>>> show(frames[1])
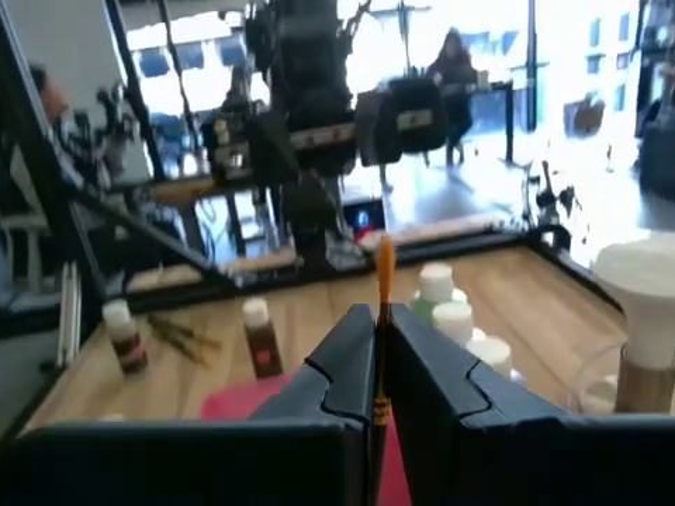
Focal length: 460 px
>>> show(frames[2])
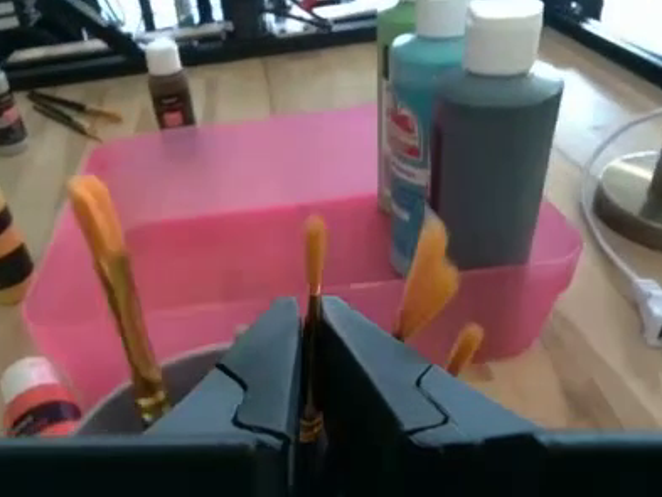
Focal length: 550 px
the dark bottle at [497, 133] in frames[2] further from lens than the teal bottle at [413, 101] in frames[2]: no
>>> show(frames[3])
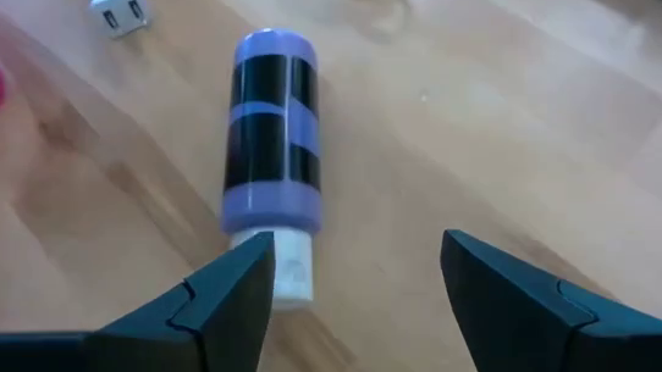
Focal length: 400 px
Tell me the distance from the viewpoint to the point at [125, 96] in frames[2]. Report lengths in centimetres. 60.4 centimeters
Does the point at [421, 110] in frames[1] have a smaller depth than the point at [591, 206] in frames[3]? no
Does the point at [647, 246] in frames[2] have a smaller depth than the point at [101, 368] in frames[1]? yes
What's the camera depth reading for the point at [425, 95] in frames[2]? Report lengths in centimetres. 25.7 centimeters
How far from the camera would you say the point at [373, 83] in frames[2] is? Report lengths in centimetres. 58.3 centimeters
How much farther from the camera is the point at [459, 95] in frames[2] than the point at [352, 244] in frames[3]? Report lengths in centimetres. 6.9 centimeters
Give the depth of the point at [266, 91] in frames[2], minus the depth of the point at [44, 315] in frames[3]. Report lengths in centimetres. 44.3 centimeters
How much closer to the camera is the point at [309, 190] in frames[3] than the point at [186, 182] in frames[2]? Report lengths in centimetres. 25.7 centimeters
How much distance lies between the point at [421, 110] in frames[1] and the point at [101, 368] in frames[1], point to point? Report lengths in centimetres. 53.5 centimeters
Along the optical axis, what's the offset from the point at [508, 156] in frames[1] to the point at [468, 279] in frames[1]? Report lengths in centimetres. -366.7 centimeters
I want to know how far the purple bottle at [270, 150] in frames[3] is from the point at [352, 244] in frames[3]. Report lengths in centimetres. 4.7 centimeters
